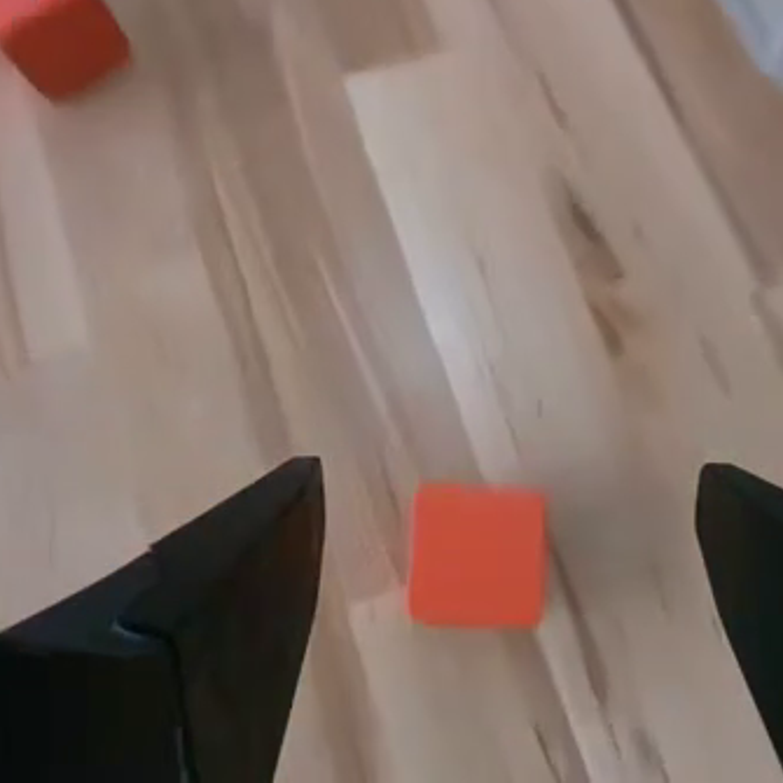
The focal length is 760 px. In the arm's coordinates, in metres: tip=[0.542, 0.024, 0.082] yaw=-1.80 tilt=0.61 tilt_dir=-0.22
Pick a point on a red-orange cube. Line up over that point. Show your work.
Red-orange cube: at (477, 559)
Going straight down, the gripper lands at: (514, 524)
Error right in the picture: about -0.008 m
Error up in the picture: about -0.007 m
Picture right, in the arm's axes = (cos(yaw), sin(yaw)) = (cos(-1.80), sin(-1.80)) = (-0.227, -0.974)
Picture up, in the arm's axes = (-sin(yaw), cos(yaw)) = (0.974, -0.227)
Move = error right * picture right + error up * picture up = -0.008 * (-0.227, -0.974) + (-0.007) * (0.974, -0.227) = (-0.005, 0.009) m
Goal = tip + move = (0.542, 0.024) + (-0.005, 0.009) = (0.537, 0.033) m
Length of the move = sqrt((-0.005)^2 + 0.009^2) = 0.010 m
Lined up to begin with (within 0.02 m)? 0.010 < 0.02, so yes
